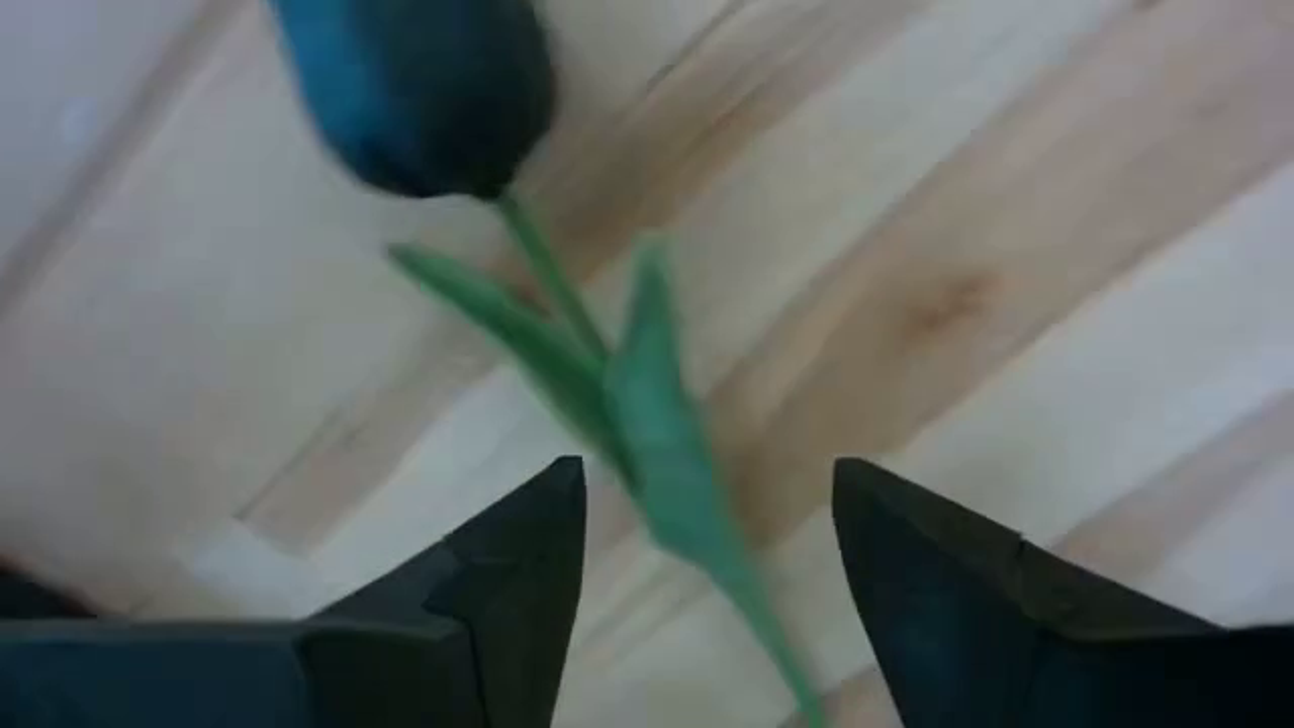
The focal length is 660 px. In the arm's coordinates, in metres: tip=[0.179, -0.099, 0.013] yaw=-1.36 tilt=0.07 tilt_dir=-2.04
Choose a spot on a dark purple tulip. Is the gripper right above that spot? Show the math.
Dark purple tulip: at (425, 71)
Spot straight below the gripper: (696, 417)
Offset right in the image ≈ -0.038 m
Offset up in the image ≈ 0.063 m
Image right, in the arm's axes = (cos(yaw), sin(yaw)) = (cos(-1.36), sin(-1.36)) = (0.209, -0.978)
Image up, in the arm's axes = (-sin(yaw), cos(yaw)) = (0.978, 0.209)
Move = offset right × image right + offset up × image up = -0.038 × (0.209, -0.978) + 0.063 × (0.978, 0.209) = (0.054, 0.050) m
Goal = tip + move = (0.179, -0.099) + (0.054, 0.050) = (0.233, -0.049) m
Distance to move = √(0.054² + 0.050²) = 0.074 m
Lined up (within 0.02 m)? 0.074 ≥ 0.02, so no
